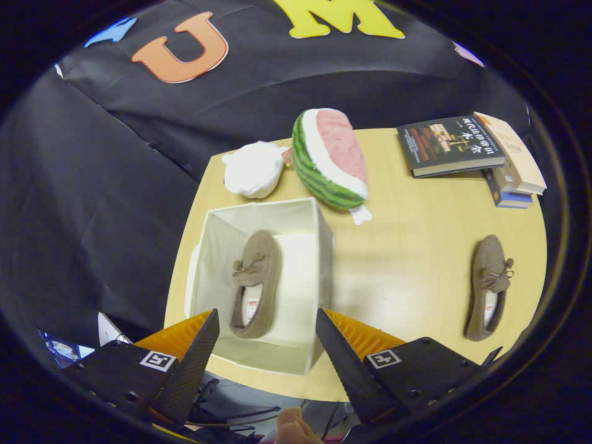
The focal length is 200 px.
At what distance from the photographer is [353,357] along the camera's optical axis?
7.5cm

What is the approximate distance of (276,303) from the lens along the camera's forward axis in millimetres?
378

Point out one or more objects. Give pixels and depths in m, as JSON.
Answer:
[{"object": "wooden table", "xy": [409, 264], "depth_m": 0.339}, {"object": "open white storage box", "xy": [218, 246], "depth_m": 0.343}, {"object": "watermelon-slice plush", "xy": [329, 160], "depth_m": 0.355}]

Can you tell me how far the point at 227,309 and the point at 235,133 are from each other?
0.706 meters

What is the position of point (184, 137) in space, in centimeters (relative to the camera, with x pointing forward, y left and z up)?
(68.6, 47.1, 43.0)

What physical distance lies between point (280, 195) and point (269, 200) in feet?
0.114

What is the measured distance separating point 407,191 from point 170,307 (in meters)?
0.741

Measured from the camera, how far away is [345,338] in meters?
0.097

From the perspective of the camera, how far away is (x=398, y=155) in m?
0.454

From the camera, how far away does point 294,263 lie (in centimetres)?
40.8

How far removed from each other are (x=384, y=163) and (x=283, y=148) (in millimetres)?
266

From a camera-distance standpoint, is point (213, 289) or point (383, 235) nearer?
point (213, 289)

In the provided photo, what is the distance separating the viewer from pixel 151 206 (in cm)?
74.1

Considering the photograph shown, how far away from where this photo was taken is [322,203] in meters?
0.465

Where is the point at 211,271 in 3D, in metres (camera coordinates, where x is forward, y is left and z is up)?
(0.318, 0.148, -0.100)

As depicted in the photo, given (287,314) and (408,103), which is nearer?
(287,314)

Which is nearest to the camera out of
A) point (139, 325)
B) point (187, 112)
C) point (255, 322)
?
point (255, 322)

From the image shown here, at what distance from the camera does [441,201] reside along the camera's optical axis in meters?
0.366
